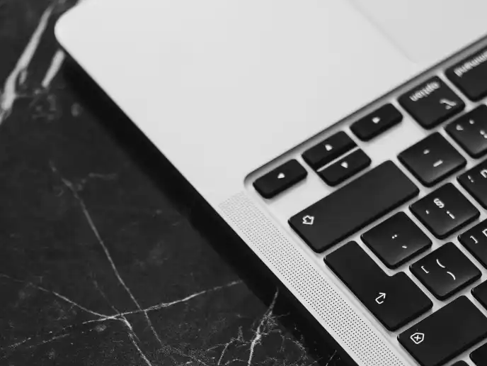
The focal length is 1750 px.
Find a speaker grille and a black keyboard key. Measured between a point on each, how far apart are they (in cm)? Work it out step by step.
Speaker grille: pixel (328, 307), depth ≈ 60.8 cm
Black keyboard key: pixel (353, 206), depth ≈ 62.0 cm
Difference across the image ≈ 3.7 cm
Depth difference = 62.0 - 60.8 = 1.2 cm
Total distance = √(difference across the image² + depth difference²) = √(3.7² + 1.2²) = 3.9 cm
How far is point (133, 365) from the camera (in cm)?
63.0
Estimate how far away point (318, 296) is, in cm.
61.0
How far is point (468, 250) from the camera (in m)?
0.61
